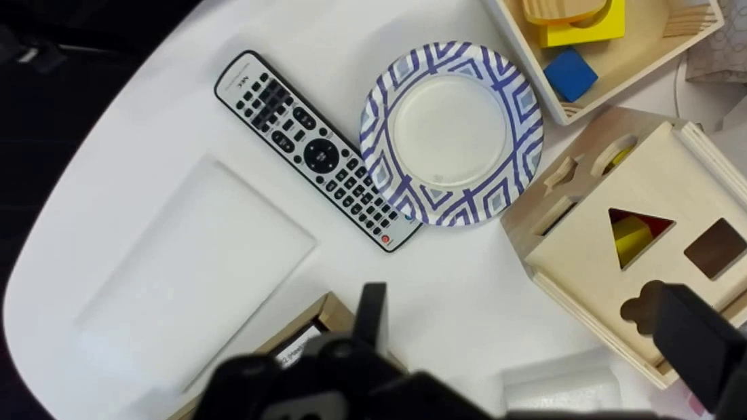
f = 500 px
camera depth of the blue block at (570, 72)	401 millimetres
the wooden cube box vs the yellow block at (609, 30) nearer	the wooden cube box
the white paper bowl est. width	148 millimetres
